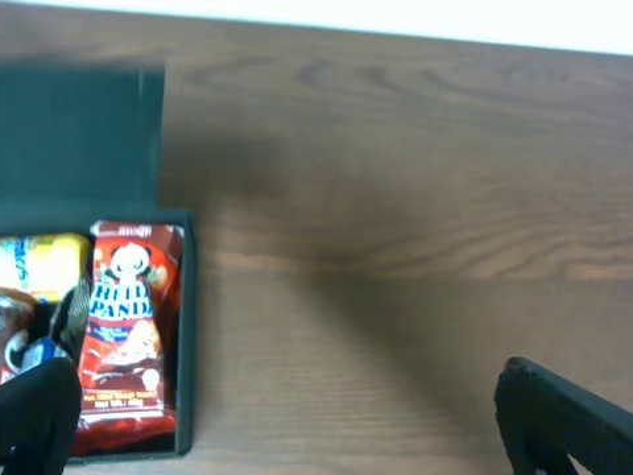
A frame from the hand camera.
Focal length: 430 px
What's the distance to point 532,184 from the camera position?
52.8cm
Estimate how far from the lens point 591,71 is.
63.0cm
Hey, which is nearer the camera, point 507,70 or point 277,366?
point 277,366
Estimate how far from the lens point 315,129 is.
50.6cm
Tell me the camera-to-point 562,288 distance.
47.6cm
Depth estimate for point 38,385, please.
7.5cm
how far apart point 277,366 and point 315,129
27.3cm
